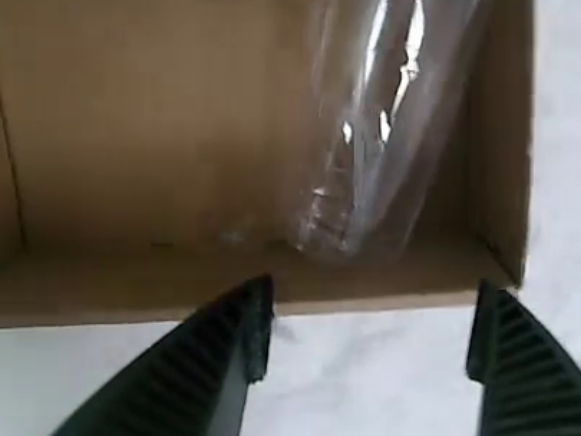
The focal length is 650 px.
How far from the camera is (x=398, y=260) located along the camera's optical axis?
0.20 meters

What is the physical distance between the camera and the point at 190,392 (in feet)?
0.34

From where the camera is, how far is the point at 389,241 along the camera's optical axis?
218 millimetres

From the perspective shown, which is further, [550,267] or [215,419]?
[550,267]

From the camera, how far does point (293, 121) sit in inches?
8.49

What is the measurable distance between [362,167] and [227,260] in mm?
54

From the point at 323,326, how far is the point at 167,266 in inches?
2.39

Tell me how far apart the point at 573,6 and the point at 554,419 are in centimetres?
15.7

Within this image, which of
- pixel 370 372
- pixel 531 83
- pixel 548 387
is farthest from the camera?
pixel 370 372

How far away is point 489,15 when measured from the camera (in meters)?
0.20

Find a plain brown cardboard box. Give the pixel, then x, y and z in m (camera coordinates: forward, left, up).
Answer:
[139, 75], at (0.215, 0.049, 0.047)

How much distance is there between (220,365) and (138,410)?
0.02 metres

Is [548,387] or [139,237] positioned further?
[139,237]

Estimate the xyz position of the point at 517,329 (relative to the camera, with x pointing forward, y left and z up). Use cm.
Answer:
(11.6, -4.1, -2.0)

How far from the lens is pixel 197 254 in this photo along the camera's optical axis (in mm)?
220

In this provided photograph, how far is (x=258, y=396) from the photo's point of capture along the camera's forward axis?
23.9cm

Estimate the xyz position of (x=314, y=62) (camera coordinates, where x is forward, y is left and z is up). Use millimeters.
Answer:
(212, -8, 51)

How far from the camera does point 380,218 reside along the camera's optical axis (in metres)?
0.22
